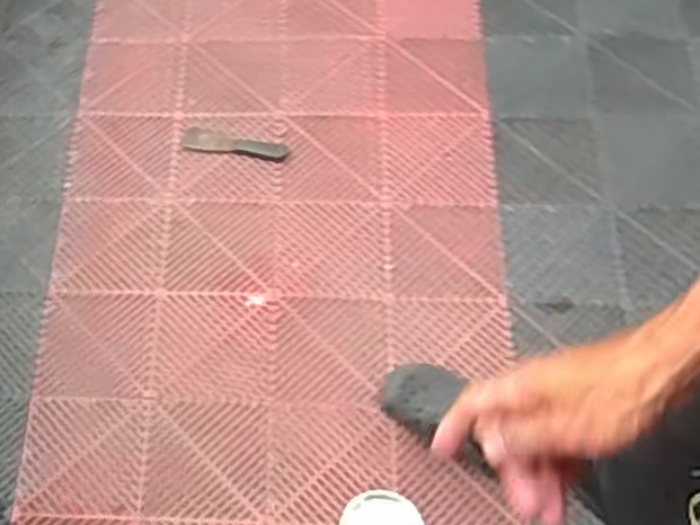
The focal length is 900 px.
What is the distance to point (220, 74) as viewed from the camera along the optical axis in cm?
183.9

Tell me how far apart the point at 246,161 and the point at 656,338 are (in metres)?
1.250

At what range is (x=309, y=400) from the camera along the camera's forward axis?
148.1 centimetres

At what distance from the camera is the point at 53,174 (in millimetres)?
1665

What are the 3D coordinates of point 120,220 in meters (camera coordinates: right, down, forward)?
(-0.425, -0.079, 1.621)

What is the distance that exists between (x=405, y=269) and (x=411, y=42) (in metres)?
0.538

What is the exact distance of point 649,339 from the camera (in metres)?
0.537

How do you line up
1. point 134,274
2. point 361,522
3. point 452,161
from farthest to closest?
point 452,161, point 134,274, point 361,522

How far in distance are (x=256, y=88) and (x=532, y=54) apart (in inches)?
22.20

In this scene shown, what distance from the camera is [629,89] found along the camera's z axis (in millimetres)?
1878

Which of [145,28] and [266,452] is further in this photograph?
[145,28]

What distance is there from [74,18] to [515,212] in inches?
40.33

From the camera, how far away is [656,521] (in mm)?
677

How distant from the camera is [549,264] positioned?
164.8 centimetres

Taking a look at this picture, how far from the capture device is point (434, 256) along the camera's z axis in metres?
1.640

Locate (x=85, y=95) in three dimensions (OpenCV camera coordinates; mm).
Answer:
(-539, -342, 1790)

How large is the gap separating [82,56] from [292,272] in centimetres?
69.7

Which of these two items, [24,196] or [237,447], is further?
[24,196]

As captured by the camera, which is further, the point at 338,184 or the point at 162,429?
the point at 338,184

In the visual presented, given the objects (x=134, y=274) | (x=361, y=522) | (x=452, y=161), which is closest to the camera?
(x=361, y=522)

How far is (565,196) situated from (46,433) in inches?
40.35

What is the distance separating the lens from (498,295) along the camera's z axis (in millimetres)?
1612

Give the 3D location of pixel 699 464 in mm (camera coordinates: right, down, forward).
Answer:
(229, 135, 619)
